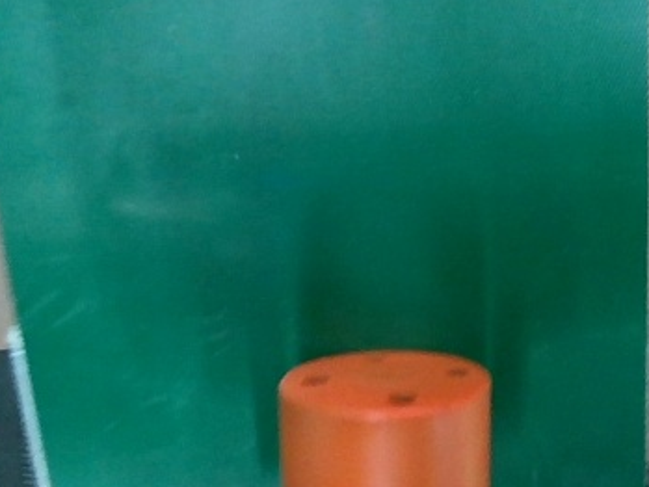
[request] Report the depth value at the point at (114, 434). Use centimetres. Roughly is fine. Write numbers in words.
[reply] seventeen centimetres
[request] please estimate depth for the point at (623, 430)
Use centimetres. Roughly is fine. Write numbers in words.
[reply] seventeen centimetres
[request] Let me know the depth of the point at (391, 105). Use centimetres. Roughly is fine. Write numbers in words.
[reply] sixteen centimetres
